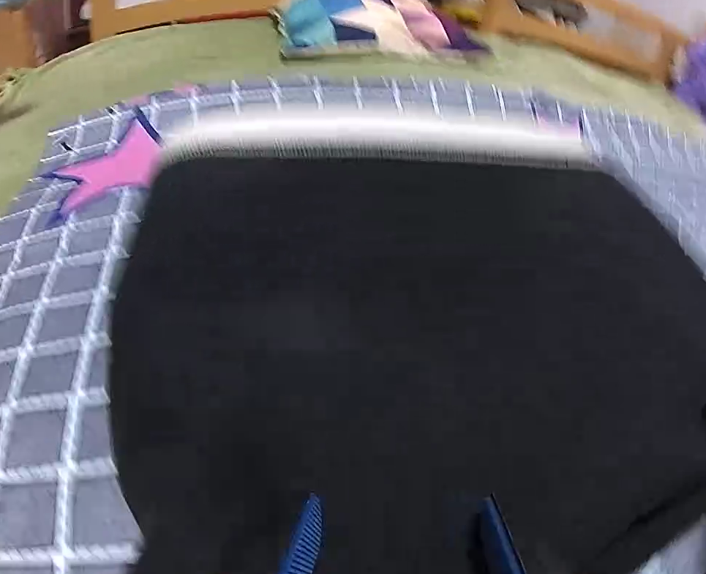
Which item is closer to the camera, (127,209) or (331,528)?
(331,528)

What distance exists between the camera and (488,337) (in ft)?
0.555

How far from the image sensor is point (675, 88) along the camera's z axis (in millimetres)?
1080

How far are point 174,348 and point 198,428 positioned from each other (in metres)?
0.036

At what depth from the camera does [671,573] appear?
125mm

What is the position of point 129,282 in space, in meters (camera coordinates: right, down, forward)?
(-0.100, -0.006, 0.187)

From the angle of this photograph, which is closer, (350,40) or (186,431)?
(186,431)

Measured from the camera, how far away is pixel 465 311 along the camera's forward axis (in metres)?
0.177

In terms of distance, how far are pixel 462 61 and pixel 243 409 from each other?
0.757 meters

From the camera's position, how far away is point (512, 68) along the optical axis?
76.7cm

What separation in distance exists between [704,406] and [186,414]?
214 mm

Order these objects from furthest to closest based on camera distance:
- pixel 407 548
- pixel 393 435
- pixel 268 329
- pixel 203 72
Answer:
1. pixel 203 72
2. pixel 268 329
3. pixel 393 435
4. pixel 407 548

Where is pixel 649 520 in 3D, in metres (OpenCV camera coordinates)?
(0.105, 0.078, 0.118)

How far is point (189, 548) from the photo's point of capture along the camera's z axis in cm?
10.9

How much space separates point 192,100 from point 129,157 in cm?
9.9

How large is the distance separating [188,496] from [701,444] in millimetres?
198

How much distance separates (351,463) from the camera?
129mm

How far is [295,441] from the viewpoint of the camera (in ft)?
0.439

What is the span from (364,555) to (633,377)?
0.132 meters

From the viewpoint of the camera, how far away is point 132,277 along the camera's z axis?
18.8cm

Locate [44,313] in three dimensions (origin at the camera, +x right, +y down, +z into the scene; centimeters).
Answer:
(-18.0, 0.4, 22.0)

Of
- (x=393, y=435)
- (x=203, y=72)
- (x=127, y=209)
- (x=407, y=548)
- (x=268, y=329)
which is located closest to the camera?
(x=407, y=548)
